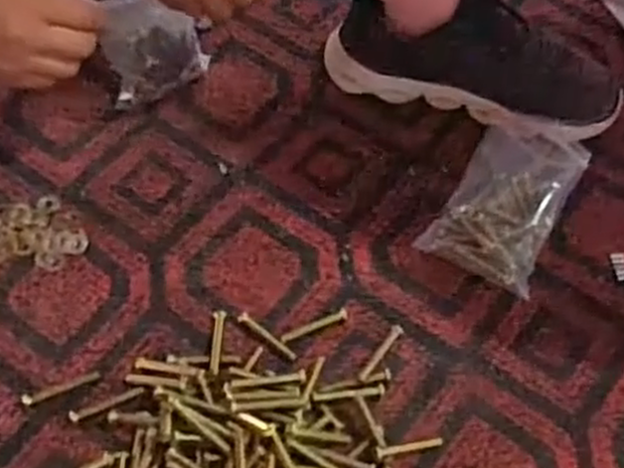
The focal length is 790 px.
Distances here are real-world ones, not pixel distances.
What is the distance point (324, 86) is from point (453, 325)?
0.247 meters

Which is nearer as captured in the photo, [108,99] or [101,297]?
[101,297]

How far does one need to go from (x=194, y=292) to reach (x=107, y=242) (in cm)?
8.5

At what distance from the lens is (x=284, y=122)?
0.697m

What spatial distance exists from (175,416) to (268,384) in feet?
0.225

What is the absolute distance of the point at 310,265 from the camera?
0.636 metres

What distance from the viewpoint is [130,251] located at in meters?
0.644

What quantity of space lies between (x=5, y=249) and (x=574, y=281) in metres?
0.454

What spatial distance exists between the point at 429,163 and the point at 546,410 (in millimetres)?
225

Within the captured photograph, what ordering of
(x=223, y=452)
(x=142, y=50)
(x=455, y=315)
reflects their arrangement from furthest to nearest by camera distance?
(x=142, y=50)
(x=455, y=315)
(x=223, y=452)

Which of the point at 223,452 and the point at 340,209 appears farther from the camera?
the point at 340,209

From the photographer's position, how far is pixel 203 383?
577 millimetres

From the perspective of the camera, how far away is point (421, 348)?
0.596 meters

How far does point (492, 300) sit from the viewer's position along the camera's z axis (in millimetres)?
613

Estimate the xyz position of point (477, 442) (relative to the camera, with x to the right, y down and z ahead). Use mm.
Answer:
(119, 150, 566)

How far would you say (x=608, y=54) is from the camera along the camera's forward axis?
27.82 inches

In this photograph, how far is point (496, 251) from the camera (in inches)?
24.24

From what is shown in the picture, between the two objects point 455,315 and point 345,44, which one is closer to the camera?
point 455,315

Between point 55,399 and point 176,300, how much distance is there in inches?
4.38

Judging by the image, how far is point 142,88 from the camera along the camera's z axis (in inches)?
27.13

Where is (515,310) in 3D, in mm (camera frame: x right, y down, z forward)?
(158, 60, 609)

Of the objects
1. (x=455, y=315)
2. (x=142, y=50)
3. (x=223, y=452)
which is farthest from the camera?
(x=142, y=50)

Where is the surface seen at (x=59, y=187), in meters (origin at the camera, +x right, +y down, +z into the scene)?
(-0.209, -0.039, 0.674)
